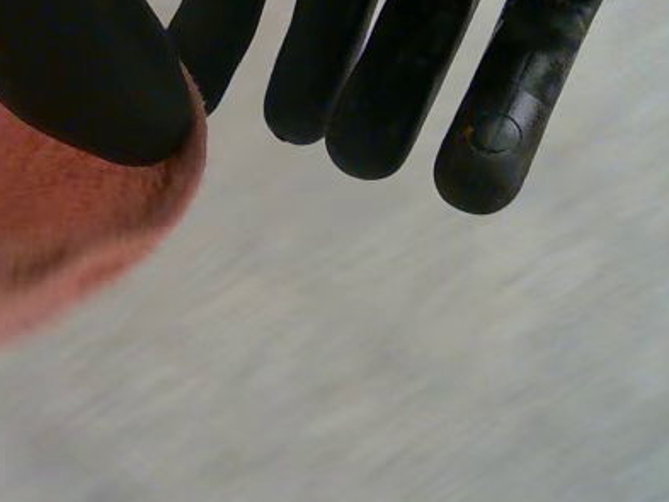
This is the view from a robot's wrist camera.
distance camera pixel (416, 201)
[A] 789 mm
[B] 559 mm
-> B
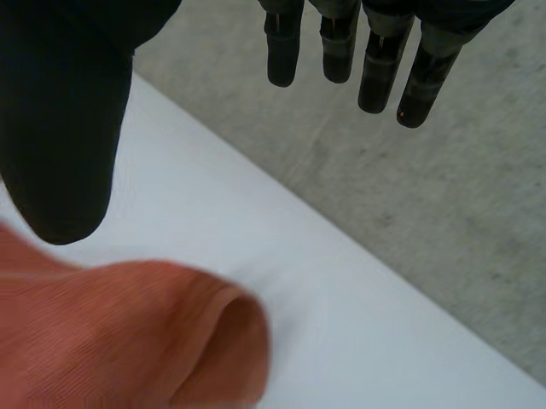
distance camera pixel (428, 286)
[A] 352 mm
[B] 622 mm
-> B
